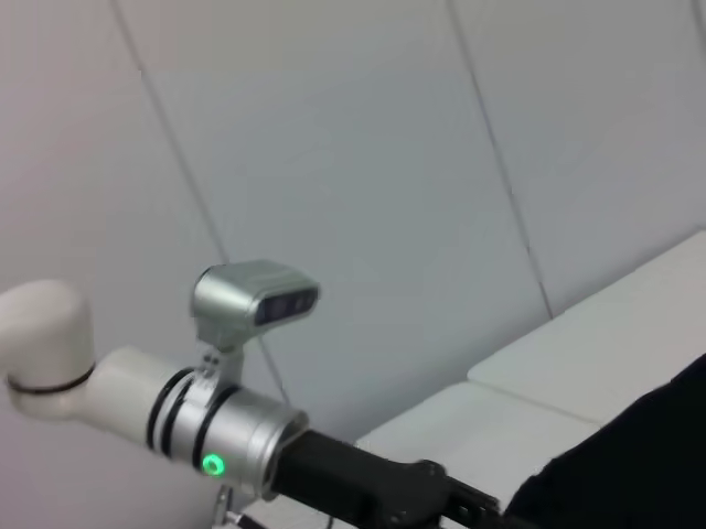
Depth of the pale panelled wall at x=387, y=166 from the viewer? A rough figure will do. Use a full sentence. From the viewpoint of this photo, the pale panelled wall at x=387, y=166 is 882 mm away.
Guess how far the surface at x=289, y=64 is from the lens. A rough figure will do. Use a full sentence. Measured from the camera, the surface at x=289, y=64 is 823 mm away.
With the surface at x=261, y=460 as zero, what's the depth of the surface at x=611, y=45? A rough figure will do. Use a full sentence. From the viewpoint, the surface at x=611, y=45 is farther than the surface at x=261, y=460 by approximately 520 mm.
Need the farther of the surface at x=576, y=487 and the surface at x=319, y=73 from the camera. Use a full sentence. Of the two, the surface at x=576, y=487 and the surface at x=319, y=73, the farther is the surface at x=319, y=73.
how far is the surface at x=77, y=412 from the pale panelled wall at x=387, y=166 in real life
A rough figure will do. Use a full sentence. The direct distance between the pale panelled wall at x=387, y=166 and the surface at x=77, y=412 works out to 518 mm.
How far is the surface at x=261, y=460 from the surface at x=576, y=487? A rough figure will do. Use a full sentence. From the surface at x=261, y=460 to the surface at x=576, y=487 it is 288 mm.
